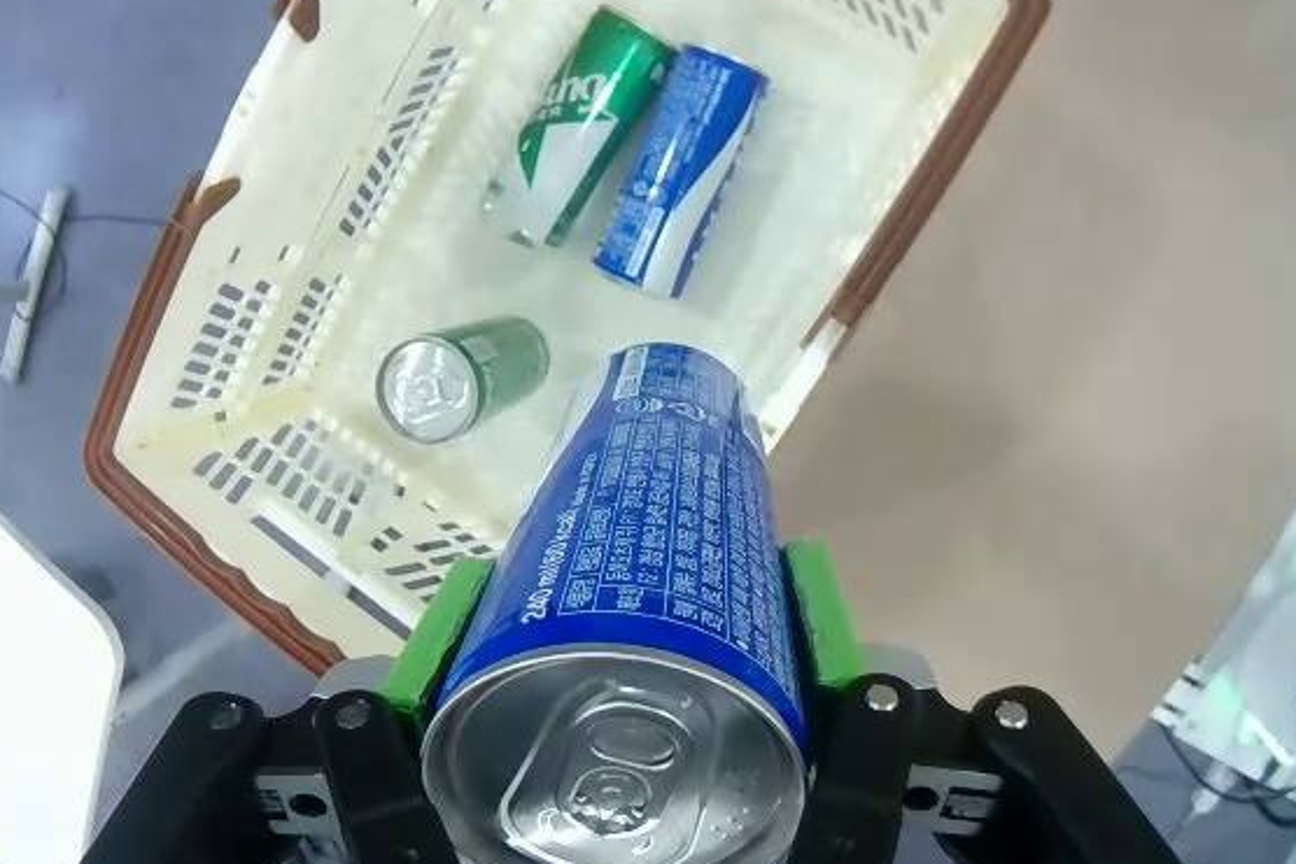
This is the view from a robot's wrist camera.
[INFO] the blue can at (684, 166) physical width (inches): 1.8
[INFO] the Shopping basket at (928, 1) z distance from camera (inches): 12.0
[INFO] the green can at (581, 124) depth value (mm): 430
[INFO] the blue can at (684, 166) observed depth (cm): 41.9
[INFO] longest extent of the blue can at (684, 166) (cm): 12.6
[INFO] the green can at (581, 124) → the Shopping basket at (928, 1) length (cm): 19.0
